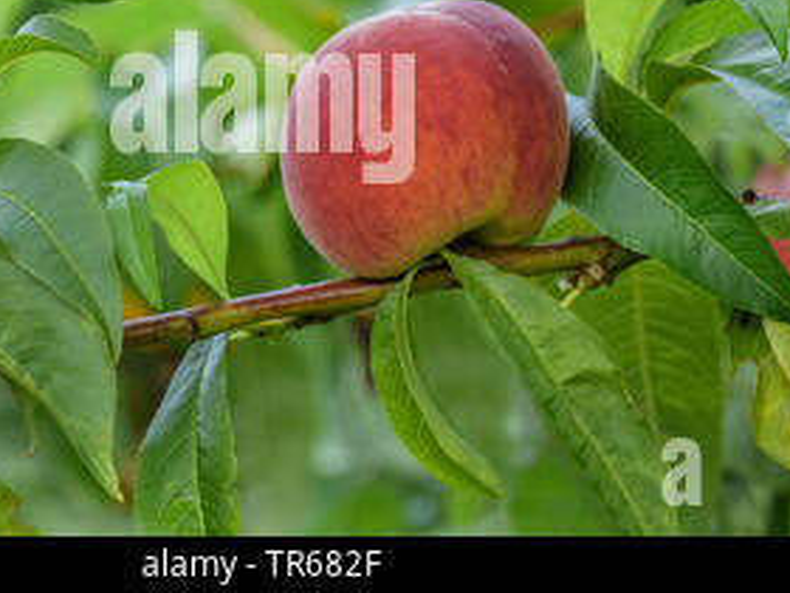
the sunlit leaf at (574, 393) camera distance (metres)	0.488
camera-to-ripe peach at (424, 136) distance (metres)	0.538
the point at (402, 77) z distance from camera (metres)	0.542
the point at (402, 77) / the ripe peach at (424, 136) distance (metres)	0.017
